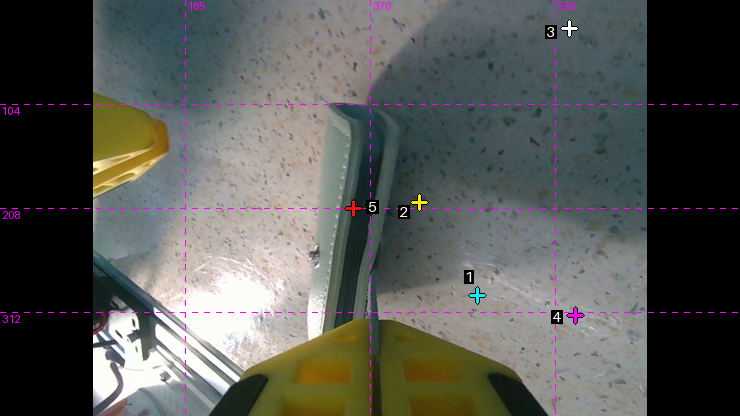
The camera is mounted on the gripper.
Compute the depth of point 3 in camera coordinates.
0.109 metres

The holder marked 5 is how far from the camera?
0.144 metres

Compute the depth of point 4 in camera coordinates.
0.130 metres

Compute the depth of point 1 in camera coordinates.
0.149 metres

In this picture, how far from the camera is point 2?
0.152 metres

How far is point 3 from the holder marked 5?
0.099 metres

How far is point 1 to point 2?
0.048 metres

